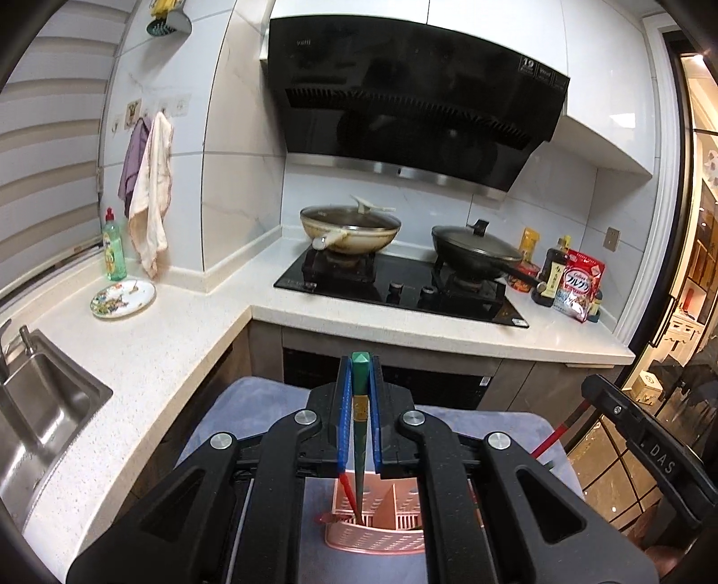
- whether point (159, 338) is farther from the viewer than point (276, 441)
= yes
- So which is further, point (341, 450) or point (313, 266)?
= point (313, 266)
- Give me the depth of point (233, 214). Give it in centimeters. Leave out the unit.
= 73.1
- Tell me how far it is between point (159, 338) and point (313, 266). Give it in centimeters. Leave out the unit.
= 51.1
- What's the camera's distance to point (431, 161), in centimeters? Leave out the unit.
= 91.7
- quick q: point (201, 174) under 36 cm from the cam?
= no
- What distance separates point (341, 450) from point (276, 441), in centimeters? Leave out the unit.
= 1.9
